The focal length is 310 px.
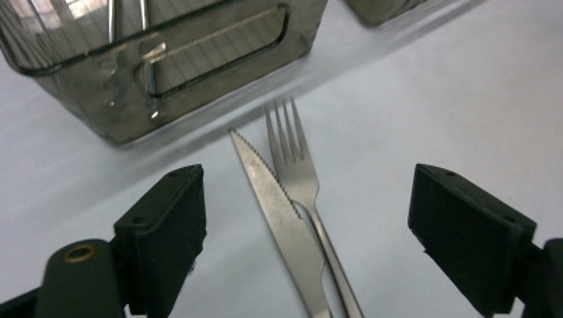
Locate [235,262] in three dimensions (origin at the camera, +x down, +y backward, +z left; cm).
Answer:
(5.7, -16.7, 2.5)

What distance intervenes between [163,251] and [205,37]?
10.4cm

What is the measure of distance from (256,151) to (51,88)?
0.347 feet

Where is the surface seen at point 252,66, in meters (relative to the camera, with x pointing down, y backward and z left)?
(-0.056, -0.184, 0.017)

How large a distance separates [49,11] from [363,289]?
0.266 meters

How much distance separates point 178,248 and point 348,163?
137 millimetres

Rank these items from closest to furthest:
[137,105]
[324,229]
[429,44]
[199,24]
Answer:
[199,24]
[137,105]
[324,229]
[429,44]

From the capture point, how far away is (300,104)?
20.5 cm

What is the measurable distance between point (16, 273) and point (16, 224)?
0.025m

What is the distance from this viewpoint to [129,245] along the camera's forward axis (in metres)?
0.065

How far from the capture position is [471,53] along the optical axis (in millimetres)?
236

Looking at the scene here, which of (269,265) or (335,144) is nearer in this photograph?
(269,265)

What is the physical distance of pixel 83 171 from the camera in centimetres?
17.4

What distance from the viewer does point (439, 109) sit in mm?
216

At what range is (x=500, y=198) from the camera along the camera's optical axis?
198 mm

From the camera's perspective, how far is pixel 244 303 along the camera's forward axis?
0.161m

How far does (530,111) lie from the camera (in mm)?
224

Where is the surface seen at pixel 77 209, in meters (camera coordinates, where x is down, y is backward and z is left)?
(0.028, -0.167, 0.112)

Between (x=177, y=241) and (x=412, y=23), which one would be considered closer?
(x=177, y=241)

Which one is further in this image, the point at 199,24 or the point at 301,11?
the point at 301,11

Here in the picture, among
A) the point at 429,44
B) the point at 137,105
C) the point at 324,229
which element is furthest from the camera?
the point at 429,44

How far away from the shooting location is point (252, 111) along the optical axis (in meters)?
0.199

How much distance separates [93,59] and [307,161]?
0.123m
